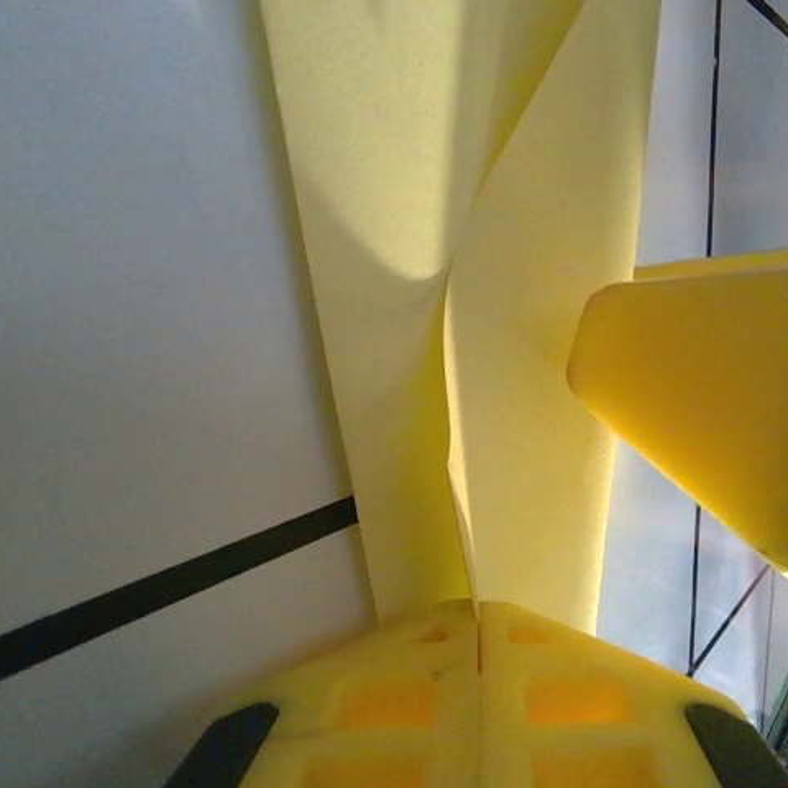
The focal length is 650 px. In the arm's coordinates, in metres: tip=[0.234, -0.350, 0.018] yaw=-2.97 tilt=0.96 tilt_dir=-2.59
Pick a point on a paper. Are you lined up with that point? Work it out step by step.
Paper: at (432, 197)
Where the gripper would land, going straight down: (425, 616)
Gap right in the image ≈ -0.002 m
Gap up in the image ≈ 0.061 m
Image right, in the arm's axes = (cos(yaw), sin(yaw)) = (cos(-2.97), sin(-2.97)) = (-0.985, -0.171)
Image up, in the arm's axes = (-sin(yaw), cos(yaw)) = (0.171, -0.985)
Move = gap right × image right + gap up × image up = -0.002 × (-0.985, -0.171) + 0.061 × (0.171, -0.985) = (0.012, -0.060) m
Target = tip + move = (0.234, -0.350) + (0.012, -0.060) = (0.246, -0.410) m
Length of the move = √(0.012² + (-0.060)²) = 0.061 m
Lined up (within 0.02 m)? 0.061 ≥ 0.02, so no
